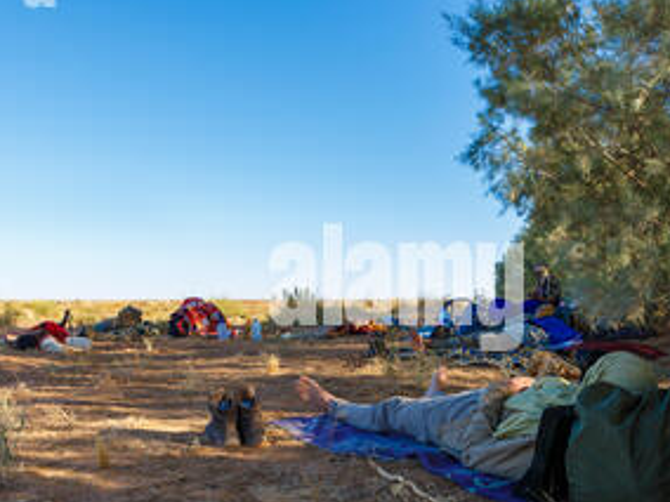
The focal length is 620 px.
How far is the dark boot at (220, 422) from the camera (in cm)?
398.0
